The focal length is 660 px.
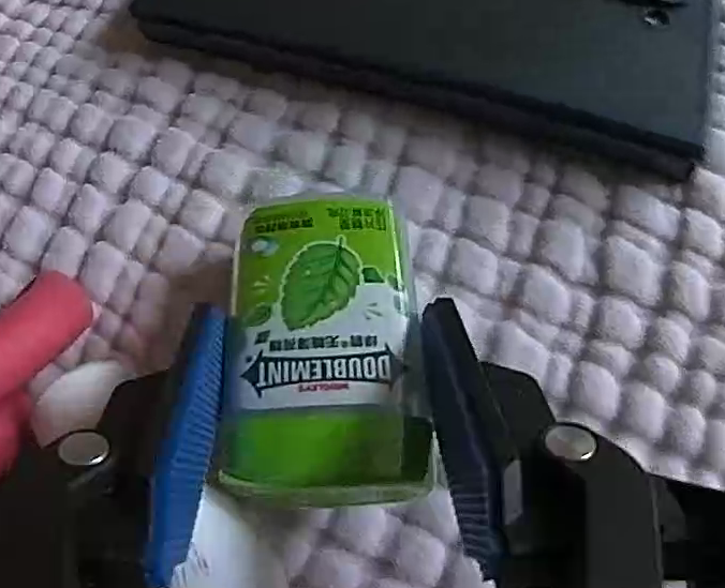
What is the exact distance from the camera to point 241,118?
0.16 meters

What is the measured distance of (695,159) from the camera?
5.29 inches

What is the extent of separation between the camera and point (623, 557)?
65 millimetres

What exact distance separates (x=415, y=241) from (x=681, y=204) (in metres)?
0.06

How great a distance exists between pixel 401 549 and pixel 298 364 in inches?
1.66

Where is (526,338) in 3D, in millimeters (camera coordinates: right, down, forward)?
(33, 10, 131)

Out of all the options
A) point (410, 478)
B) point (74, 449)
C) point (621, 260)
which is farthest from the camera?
point (621, 260)

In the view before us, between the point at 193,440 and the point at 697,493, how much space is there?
0.07 meters

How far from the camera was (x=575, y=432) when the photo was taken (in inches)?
3.28

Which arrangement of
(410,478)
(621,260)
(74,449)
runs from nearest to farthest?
1. (74,449)
2. (410,478)
3. (621,260)

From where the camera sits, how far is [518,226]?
140 mm

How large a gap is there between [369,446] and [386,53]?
9.3 centimetres

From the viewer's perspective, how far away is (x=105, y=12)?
182 mm

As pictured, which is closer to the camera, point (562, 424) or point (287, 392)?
point (562, 424)

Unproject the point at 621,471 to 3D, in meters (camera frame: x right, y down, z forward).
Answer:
(0.032, 0.023, 0.077)

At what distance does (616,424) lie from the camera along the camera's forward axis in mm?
122

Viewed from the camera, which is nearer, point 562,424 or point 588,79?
point 562,424

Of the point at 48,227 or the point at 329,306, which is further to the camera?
the point at 48,227

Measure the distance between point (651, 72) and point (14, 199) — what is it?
0.17 meters

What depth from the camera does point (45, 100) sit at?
6.72 inches

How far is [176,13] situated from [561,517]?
154 millimetres

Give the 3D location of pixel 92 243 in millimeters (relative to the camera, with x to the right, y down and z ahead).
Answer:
(-65, -11, 152)

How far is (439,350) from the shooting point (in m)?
0.10
